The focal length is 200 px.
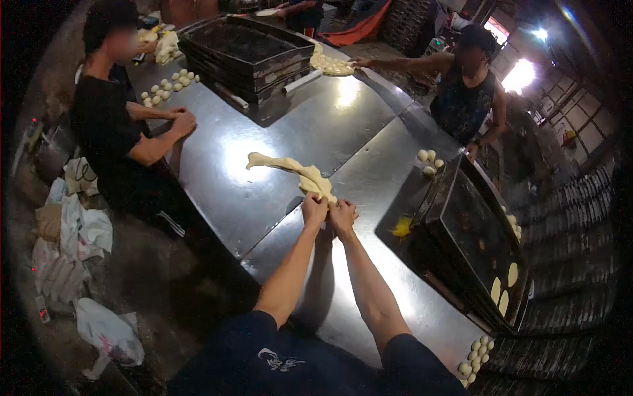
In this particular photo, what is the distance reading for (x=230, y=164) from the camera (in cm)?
65.4

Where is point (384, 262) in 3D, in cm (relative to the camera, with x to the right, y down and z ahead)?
(22.3, 20.1, 63.5)

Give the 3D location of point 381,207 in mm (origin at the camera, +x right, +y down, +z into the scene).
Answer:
(225, 16, 695)

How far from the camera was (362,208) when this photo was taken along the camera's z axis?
0.679m

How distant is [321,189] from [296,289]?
13.70 inches

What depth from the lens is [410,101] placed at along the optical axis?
3.190ft

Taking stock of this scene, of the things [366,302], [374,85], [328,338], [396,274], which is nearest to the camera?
[366,302]

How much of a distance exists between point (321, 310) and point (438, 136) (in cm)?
95.7

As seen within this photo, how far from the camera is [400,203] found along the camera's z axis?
71.4cm

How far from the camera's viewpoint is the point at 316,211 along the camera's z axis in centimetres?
54.3

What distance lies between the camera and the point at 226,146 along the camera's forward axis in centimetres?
67.8

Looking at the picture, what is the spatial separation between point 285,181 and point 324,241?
23.4cm

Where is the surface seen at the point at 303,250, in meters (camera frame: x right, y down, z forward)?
(-0.034, 0.111, 0.458)

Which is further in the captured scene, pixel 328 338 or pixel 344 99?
pixel 344 99

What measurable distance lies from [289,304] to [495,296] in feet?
2.869

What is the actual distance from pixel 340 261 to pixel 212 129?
0.697 metres

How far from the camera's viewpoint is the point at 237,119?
74.4cm

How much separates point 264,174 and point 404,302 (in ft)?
2.149

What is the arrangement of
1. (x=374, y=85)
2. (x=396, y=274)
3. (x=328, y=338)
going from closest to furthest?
(x=328, y=338) → (x=396, y=274) → (x=374, y=85)

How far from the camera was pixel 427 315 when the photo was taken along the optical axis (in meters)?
0.588

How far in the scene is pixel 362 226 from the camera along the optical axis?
0.657 meters

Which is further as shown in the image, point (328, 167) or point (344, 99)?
point (344, 99)
